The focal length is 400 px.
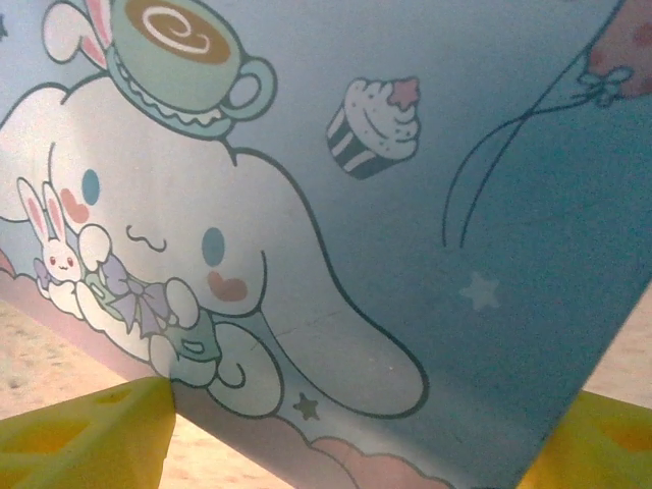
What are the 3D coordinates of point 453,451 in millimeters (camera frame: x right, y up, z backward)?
(23, -37, -71)

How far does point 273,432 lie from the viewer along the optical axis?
0.281 feet

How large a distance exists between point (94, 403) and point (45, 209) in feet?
0.15

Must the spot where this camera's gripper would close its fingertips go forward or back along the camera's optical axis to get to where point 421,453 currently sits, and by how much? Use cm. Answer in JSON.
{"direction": "back", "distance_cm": 2.0}

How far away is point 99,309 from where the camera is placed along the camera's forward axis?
0.10 meters

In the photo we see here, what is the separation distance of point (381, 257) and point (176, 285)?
0.148ft

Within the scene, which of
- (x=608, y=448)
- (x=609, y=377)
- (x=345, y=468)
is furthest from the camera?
(x=609, y=377)

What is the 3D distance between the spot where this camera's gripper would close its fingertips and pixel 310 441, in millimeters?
13

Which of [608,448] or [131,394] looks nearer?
[608,448]

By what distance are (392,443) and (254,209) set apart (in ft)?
0.17

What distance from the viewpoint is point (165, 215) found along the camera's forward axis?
0.259 feet

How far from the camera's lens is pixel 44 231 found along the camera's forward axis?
95 mm

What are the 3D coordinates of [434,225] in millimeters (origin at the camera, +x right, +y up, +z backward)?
(16, 3, -60)

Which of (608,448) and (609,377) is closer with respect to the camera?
(608,448)

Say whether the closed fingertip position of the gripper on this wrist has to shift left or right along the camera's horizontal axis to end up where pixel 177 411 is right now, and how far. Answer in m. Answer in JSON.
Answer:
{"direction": "left", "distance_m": 0.037}

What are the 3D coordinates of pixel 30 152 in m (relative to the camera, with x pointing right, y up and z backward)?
(-0.067, 0.021, -0.088)

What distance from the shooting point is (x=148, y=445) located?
83 millimetres

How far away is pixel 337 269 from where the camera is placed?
0.07 meters

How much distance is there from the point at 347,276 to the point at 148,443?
0.06m

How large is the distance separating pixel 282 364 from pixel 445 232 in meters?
0.04

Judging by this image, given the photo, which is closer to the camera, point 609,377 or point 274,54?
point 274,54

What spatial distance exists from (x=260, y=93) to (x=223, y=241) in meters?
0.03

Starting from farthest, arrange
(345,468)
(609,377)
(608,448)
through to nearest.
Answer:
(609,377) → (345,468) → (608,448)

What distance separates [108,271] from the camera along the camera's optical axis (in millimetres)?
90

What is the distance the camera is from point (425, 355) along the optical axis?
0.07 m

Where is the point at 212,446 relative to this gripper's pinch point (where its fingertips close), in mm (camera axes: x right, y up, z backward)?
(-56, -61, -96)

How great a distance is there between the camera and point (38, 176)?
90 millimetres
